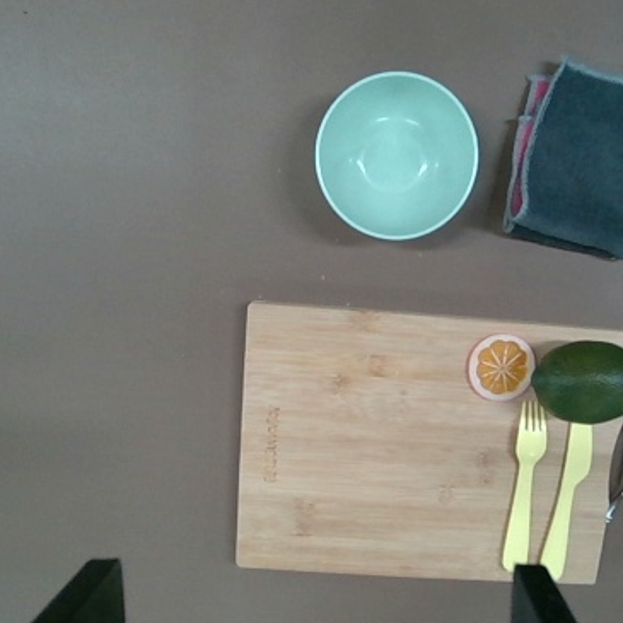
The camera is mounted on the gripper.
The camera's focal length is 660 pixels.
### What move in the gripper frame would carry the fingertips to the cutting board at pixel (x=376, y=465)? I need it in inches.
0.9 to the right, 3.8 down, 15.8 forward

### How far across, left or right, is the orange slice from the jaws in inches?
5.0 to the right

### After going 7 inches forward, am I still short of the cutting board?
Yep.

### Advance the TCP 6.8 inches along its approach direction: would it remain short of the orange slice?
Yep.

